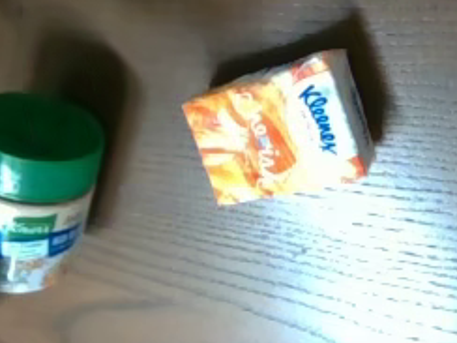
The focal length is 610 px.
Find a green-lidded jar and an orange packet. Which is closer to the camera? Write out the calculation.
Green-lidded jar: pixel (30, 150), depth ~ 27.9 cm
Orange packet: pixel (276, 124), depth ~ 25.0 cm
Depths: 25.0 < 27.9
Closer to the camera: orange packet
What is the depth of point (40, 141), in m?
0.29
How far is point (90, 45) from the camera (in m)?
0.31
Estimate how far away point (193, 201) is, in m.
0.32
